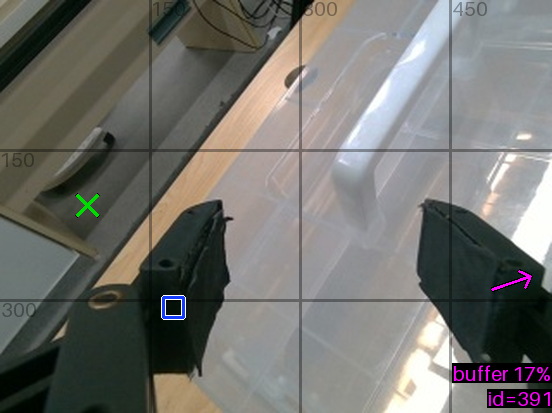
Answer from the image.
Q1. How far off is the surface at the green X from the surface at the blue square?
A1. About 1.813m, straight-line.

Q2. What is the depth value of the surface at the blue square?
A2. 0.072m from the camera.

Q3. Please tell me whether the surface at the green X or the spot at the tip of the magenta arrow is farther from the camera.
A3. The surface at the green X lies farther out.

